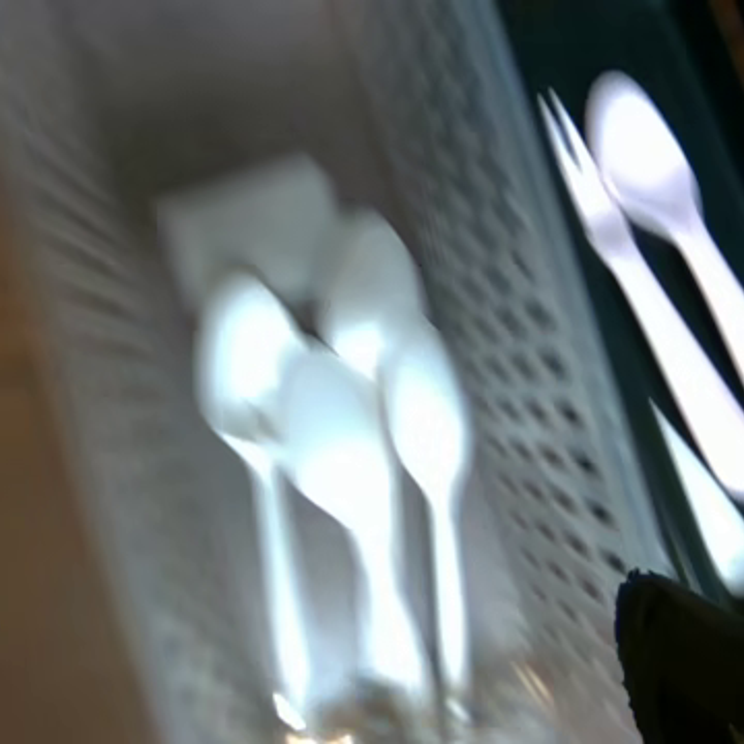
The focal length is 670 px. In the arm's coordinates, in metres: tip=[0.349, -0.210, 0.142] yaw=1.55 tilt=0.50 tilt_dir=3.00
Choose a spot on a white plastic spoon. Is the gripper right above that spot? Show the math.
White plastic spoon: pixel (649, 178)
Going straight down, the gripper lands at: (265, 486)
Offset right in the image: about 0.139 m
Offset up in the image: about 0.113 m
Image right, in the arm's axes = (cos(yaw), sin(yaw)) = (cos(1.55), sin(1.55)) = (0.021, 1.000)
Image up, in the arm's axes = (-sin(yaw), cos(yaw)) = (-1.000, 0.021)
Move = offset right * image right + offset up * image up = 0.139 * (0.021, 1.000) + 0.113 * (-1.000, 0.021) = (-0.110, 0.141) m
New position = tip + move = (0.349, -0.210) + (-0.110, 0.141) = (0.239, -0.069) m
Distance to move = sqrt((-0.110)^2 + 0.141^2) = 0.179 m
Lined up (within 0.02 m)? 0.179 >= 0.02, so no
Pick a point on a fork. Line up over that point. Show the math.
Fork: pixel (724, 430)
Going straight down, the gripper lands at: (265, 486)
Offset right in the image: about 0.169 m
Offset up in the image: about 0.022 m
Image right, in the arm's axes = (cos(yaw), sin(yaw)) = (cos(1.55), sin(1.55)) = (0.021, 1.000)
Image up, in the arm's axes = (-sin(yaw), cos(yaw)) = (-1.000, 0.021)
Move = offset right * image right + offset up * image up = 0.169 * (0.021, 1.000) + 0.022 * (-1.000, 0.021) = (-0.018, 0.169) m
New position = tip + move = (0.349, -0.210) + (-0.018, 0.169) = (0.331, -0.041) m
Distance to move = sqrt((-0.018)^2 + 0.169^2) = 0.170 m
Lined up already (within 0.02 m)? 0.170 >= 0.02, so no
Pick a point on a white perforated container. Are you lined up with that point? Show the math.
White perforated container: pixel (135, 96)
Going straight down, the gripper lands at: (265, 486)
Offset right in the image: about -0.049 m
Offset up in the image: about 0.143 m
Image right, in the arm's axes = (cos(yaw), sin(yaw)) = (cos(1.55), sin(1.55)) = (0.021, 1.000)
Image up, in the arm's axes = (-sin(yaw), cos(yaw)) = (-1.000, 0.021)
Move = offset right * image right + offset up * image up = -0.049 * (0.021, 1.000) + 0.143 * (-1.000, 0.021) = (-0.144, -0.046) m
New position = tip + move = (0.349, -0.210) + (-0.144, -0.046) = (0.205, -0.256) m
Distance to move = sqrt((-0.144)^2 + (-0.046)^2) = 0.151 m
Lined up (within 0.02 m)? 0.151 >= 0.02, so no
